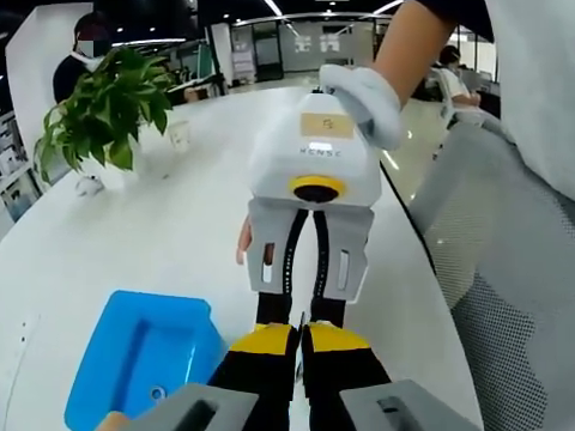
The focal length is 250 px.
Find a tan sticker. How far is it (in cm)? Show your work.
Pixel: (314, 125)
Edge pixels: (300, 123), (354, 127)
Span in pixels = √((354 − 300)² + (127 − 123)²) = 54 px
Actual span ≈ 2.6 cm
Depth = focal length × actual span ÷ span in pixels = 250 × 2.6 ÷ 54 = 12.0 cm
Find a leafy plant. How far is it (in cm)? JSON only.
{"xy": [120, 96], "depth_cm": 38.1}
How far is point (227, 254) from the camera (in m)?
0.324
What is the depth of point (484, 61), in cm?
332.2
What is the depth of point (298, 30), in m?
5.029
